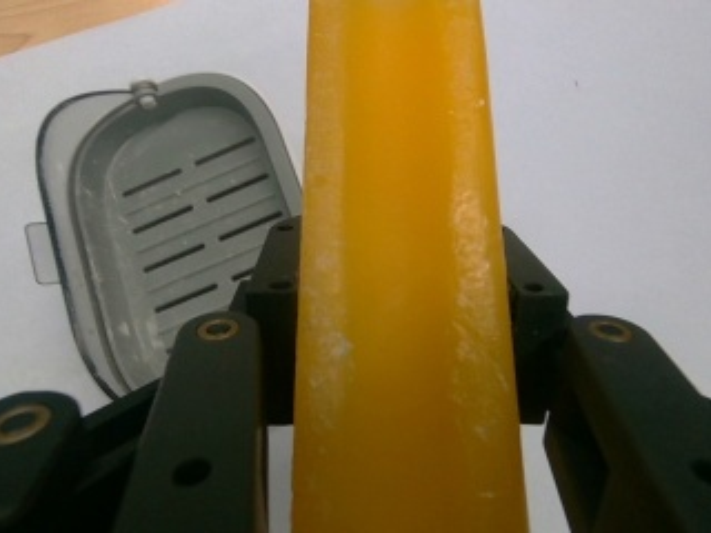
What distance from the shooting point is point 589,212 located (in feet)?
0.802

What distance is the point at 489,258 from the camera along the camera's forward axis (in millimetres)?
77

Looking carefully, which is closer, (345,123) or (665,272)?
(345,123)

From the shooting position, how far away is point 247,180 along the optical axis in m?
0.183

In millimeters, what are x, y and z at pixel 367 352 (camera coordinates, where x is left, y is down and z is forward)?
(-2, 13, 72)

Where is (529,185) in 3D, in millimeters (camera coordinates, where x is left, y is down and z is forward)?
(-88, -41, 244)

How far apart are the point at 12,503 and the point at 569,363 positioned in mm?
74

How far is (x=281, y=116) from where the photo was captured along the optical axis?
9.27 inches

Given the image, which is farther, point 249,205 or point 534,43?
point 534,43

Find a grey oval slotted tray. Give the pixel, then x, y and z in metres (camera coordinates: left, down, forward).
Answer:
(163, 223), at (0.073, -0.017, 0.183)

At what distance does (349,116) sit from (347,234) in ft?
0.069

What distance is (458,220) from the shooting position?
3.06 inches

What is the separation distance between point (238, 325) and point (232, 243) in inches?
4.11

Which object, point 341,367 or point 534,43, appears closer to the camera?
point 341,367

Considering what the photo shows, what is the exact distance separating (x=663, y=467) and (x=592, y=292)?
19.9cm

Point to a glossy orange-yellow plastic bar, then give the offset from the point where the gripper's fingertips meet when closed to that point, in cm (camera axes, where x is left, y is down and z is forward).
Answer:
[405,276], offset (-0.3, 0.6, -3.3)

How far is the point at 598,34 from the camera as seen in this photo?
27.7cm

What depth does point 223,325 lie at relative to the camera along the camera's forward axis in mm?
80

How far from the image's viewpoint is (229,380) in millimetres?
67
